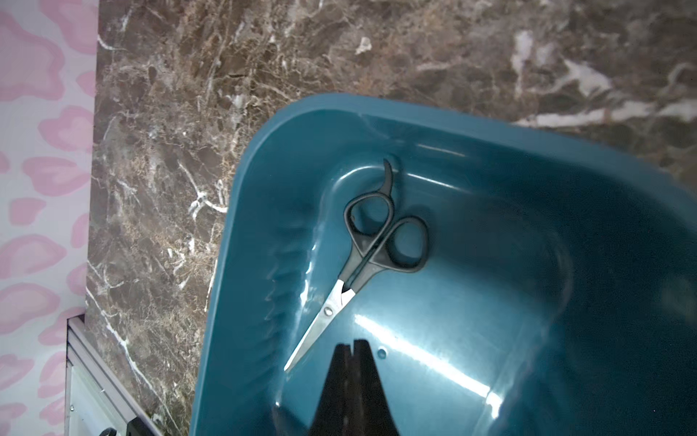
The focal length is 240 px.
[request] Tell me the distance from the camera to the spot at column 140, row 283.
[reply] Around 11.4 inches.
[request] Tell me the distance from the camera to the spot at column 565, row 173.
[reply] Around 2.6 inches.
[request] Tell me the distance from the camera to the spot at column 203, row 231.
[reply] Around 9.1 inches.
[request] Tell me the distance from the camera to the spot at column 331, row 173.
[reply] Around 6.0 inches.
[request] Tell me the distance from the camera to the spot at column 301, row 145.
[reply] Around 4.5 inches.
